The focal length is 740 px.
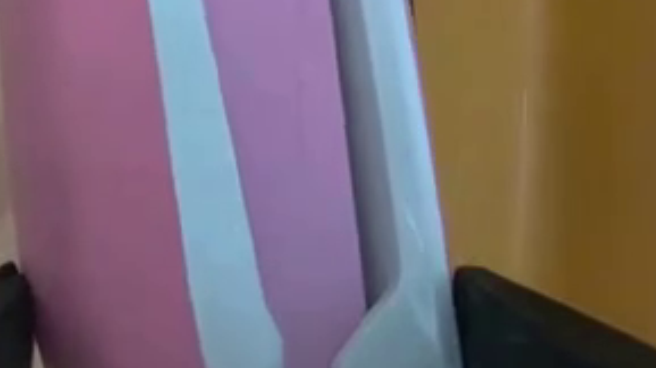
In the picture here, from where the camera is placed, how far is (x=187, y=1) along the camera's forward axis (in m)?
0.086

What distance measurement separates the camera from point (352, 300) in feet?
0.317

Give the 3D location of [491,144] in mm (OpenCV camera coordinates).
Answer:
(43, -11, 214)

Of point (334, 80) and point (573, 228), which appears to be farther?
point (573, 228)

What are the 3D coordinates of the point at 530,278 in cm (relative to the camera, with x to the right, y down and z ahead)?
(5.2, 2.5, 21.2)

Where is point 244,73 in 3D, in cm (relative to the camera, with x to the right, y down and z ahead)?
(-1.1, -1.4, 9.2)

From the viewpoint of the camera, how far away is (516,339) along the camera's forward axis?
0.092 m

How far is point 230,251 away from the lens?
8.7 cm

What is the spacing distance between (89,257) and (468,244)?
0.469 ft

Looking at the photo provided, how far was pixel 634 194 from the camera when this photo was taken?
0.611ft

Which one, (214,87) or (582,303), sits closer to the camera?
(214,87)

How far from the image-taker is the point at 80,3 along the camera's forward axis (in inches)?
3.30

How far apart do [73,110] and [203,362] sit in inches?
1.33

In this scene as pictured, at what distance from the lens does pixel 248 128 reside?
0.300 feet

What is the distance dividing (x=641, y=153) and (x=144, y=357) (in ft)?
0.453

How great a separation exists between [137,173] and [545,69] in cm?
15.3

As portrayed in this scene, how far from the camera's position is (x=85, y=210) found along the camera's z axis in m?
0.085

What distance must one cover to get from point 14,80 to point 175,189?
29mm

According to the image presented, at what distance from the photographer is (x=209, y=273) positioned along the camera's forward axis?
0.085 meters

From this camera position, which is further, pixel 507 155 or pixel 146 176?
pixel 507 155

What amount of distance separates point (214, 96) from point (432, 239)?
0.036 m
